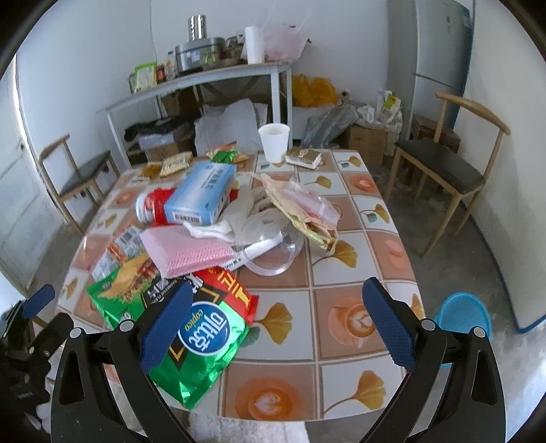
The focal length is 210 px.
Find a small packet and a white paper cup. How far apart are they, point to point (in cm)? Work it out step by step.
Small packet: at (304, 157), depth ≈ 45.9 cm
White paper cup: at (274, 141), depth ≈ 44.7 cm
Gap in the image plane ≈ 7.6 cm
Depth gap = 45.9 - 44.7 = 1.2 cm
Straight-line distance = sqrt(gap in the image plane^2 + depth gap^2) = sqrt(7.6^2 + 1.2^2) = 7.7 cm
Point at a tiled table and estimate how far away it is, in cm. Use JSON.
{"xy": [345, 273], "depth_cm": 26.3}
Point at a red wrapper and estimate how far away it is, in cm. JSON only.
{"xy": [229, 290], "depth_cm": 20.9}
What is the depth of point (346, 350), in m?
0.187
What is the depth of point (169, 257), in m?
0.180
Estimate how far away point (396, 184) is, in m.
1.211
